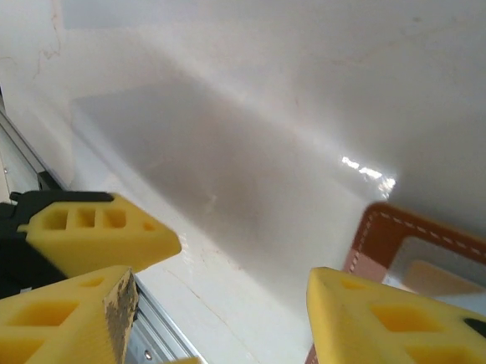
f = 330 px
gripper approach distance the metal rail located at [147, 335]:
0.126 m.
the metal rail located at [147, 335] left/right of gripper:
Left.
